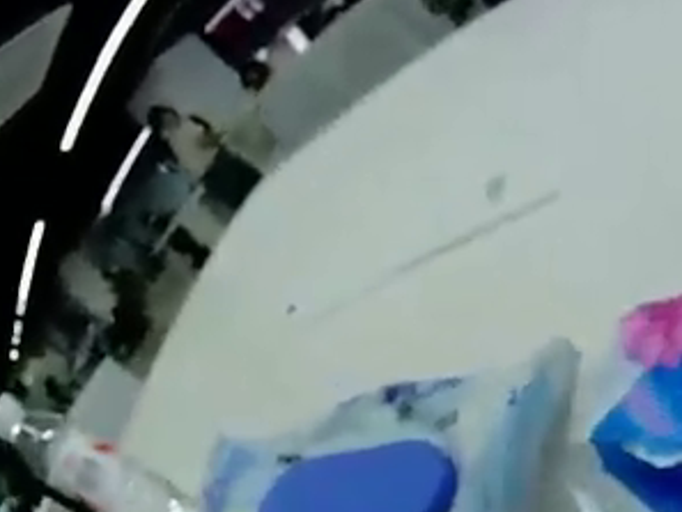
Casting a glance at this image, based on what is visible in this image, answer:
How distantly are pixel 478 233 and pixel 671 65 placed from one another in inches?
6.45

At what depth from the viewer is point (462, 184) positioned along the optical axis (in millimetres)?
320

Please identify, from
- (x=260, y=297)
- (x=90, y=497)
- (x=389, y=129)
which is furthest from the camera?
(x=389, y=129)

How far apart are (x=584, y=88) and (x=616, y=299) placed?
0.644ft

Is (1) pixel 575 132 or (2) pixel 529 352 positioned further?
(1) pixel 575 132

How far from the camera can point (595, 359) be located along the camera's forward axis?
149 mm

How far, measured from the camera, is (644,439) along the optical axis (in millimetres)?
86

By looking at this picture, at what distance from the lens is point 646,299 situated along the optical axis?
14.7 centimetres

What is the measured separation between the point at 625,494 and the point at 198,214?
436.8 centimetres

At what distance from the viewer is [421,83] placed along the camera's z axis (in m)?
0.629

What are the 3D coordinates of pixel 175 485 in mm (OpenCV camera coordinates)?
(-162, 193, 390)

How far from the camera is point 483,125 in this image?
367 millimetres

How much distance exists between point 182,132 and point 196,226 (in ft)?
3.675

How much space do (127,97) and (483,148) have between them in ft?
16.835

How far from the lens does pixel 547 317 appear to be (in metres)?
0.180

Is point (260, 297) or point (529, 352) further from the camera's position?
point (260, 297)

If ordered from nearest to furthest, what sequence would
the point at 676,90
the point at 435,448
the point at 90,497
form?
the point at 435,448
the point at 676,90
the point at 90,497

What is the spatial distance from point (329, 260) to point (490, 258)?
0.635ft

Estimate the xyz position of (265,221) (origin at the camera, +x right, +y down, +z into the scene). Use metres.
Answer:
(-0.120, -0.055, 0.758)

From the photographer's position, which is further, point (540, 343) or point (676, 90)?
point (676, 90)

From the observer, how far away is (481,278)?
23.4cm

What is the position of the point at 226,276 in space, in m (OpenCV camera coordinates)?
(-0.175, 0.026, 0.727)

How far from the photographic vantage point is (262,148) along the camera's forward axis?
2.660 metres
